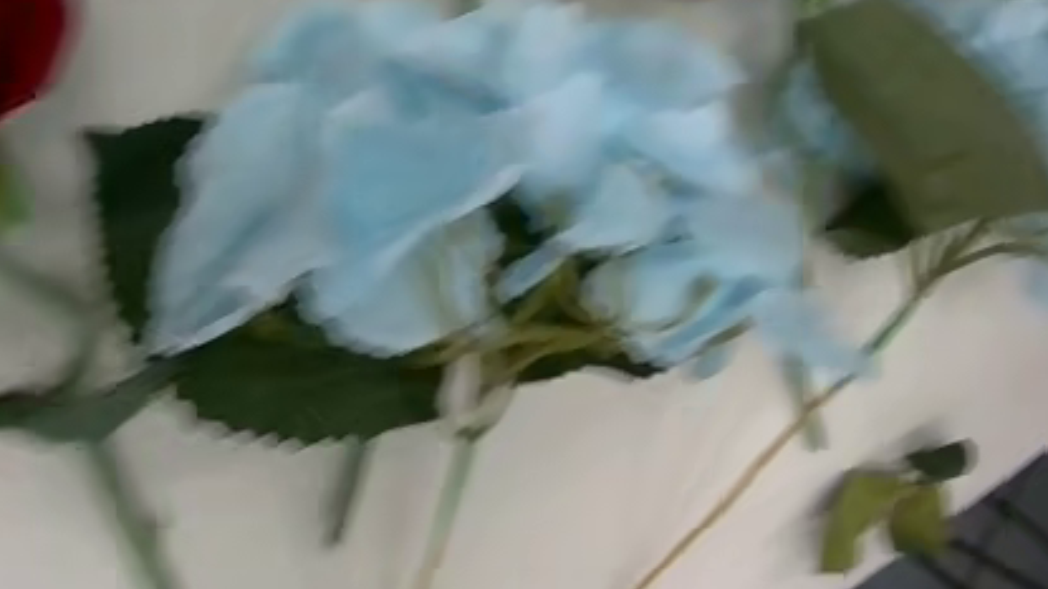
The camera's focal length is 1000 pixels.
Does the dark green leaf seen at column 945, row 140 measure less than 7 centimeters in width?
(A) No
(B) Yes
B
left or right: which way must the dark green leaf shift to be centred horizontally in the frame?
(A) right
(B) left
B
